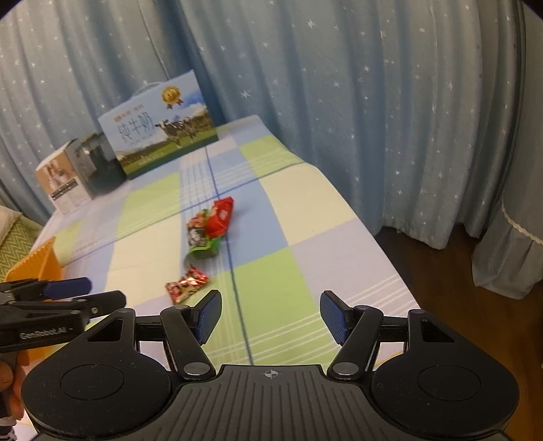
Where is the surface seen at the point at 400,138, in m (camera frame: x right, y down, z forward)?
(0.517, -0.381, 0.864)

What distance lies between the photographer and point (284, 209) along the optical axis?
14.52 inches

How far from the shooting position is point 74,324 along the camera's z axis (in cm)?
13.2

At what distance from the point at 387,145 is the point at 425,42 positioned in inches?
18.01

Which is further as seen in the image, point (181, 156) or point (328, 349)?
point (181, 156)

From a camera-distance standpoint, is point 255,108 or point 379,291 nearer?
point 379,291

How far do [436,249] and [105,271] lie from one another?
1339 mm

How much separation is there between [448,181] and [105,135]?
1196mm

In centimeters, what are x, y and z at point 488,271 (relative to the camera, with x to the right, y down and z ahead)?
(100.0, 16.8, 84.1)

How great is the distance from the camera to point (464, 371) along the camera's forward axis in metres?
0.04

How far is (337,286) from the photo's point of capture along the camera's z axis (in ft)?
0.85

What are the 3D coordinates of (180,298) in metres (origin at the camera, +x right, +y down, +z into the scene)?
(-0.109, 0.076, 0.288)

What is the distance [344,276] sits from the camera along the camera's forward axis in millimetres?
265

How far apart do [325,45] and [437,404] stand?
83.3 cm

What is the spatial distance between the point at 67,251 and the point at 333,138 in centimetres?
87.1

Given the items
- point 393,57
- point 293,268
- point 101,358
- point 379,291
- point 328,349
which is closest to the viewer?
point 101,358

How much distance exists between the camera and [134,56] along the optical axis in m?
0.54

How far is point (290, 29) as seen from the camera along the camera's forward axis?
57.2cm

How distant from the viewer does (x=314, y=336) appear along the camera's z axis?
0.23m

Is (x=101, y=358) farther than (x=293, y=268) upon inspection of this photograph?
No

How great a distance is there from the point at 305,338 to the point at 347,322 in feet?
0.49

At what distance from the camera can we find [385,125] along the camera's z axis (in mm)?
836

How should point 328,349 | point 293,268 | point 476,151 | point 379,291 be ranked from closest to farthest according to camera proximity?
1. point 328,349
2. point 379,291
3. point 293,268
4. point 476,151
